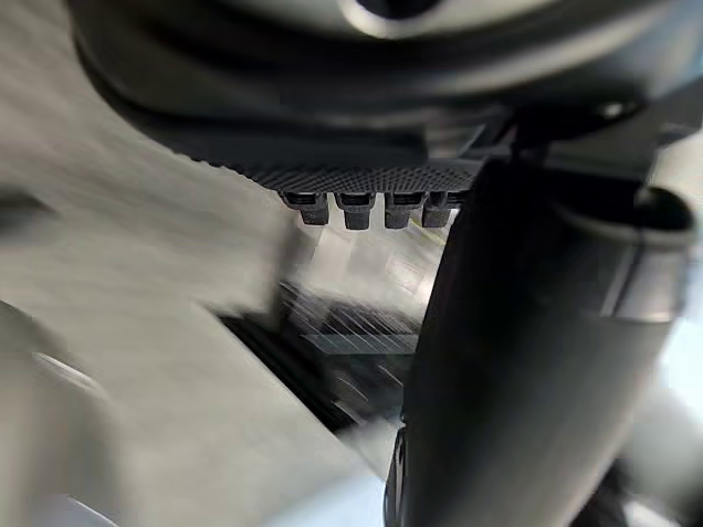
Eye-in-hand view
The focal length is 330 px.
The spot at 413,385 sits 7 centimetres from the camera.
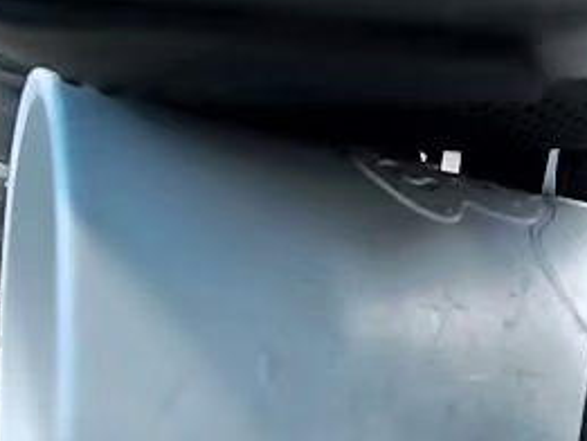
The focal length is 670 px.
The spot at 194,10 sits 6 centimetres from the camera.
